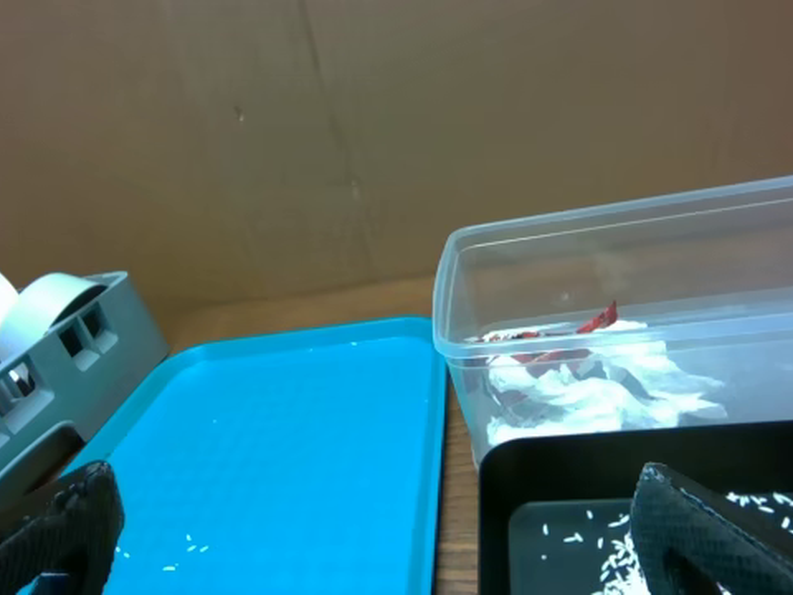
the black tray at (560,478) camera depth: 30.1 centimeters
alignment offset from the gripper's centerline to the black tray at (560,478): right by 10.4 centimeters and down by 14.8 centimeters
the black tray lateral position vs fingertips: right by 10.4 centimeters
